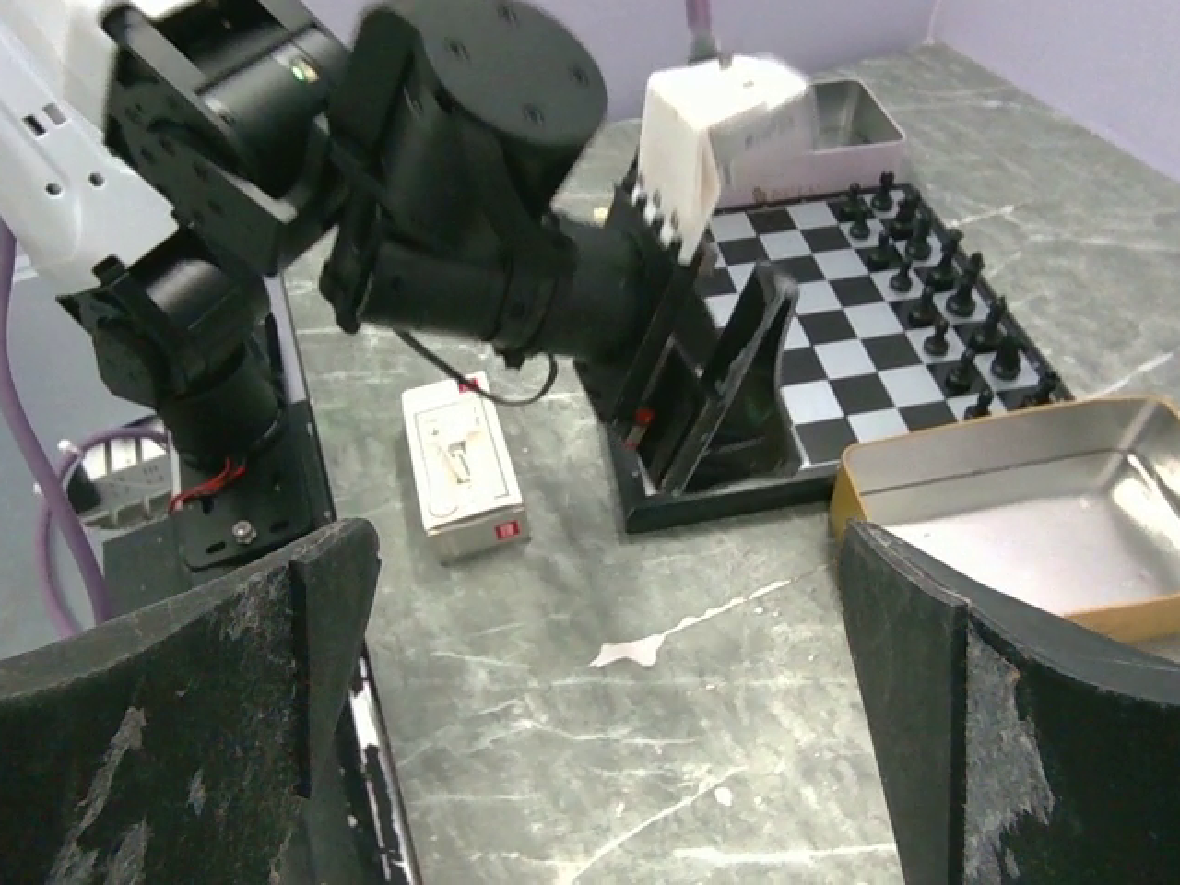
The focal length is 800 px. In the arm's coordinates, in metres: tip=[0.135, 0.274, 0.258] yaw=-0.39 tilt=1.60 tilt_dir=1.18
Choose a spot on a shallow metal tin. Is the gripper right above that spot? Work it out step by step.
Shallow metal tin: pixel (1073, 498)
Going straight down, the gripper lands at: (643, 882)
Offset right in the picture ≈ 0.244 m
Offset up in the picture ≈ 0.191 m
Picture right, in the arm's axes = (cos(yaw), sin(yaw)) = (cos(-0.39), sin(-0.39)) = (0.925, -0.380)
Picture up, in the arm's axes = (-sin(yaw), cos(yaw)) = (0.380, 0.925)
Move = offset right × picture right + offset up × picture up = 0.244 × (0.925, -0.380) + 0.191 × (0.380, 0.925) = (0.298, 0.084) m
Goal = tip + move = (0.135, 0.274) + (0.298, 0.084) = (0.433, 0.358) m
Length of the move = √(0.298² + 0.084²) = 0.310 m
Lined up (within 0.02 m)? 0.310 ≥ 0.02, so no
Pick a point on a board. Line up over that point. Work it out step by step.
Board: pixel (863, 378)
Going straight down, the gripper lands at: (643, 882)
Offset right in the picture ≈ 0.139 m
Offset up in the picture ≈ 0.277 m
Picture right, in the arm's axes = (cos(yaw), sin(yaw)) = (cos(-0.39), sin(-0.39)) = (0.925, -0.380)
Picture up, in the arm's axes = (-sin(yaw), cos(yaw)) = (0.380, 0.925)
Move = offset right × picture right + offset up × picture up = 0.139 × (0.925, -0.380) + 0.277 × (0.380, 0.925) = (0.234, 0.203) m
Goal = tip + move = (0.135, 0.274) + (0.234, 0.203) = (0.369, 0.477) m
Length of the move = √(0.234² + 0.203²) = 0.310 m
Lined up before moving (within 0.02 m)? 0.310 ≥ 0.02, so no
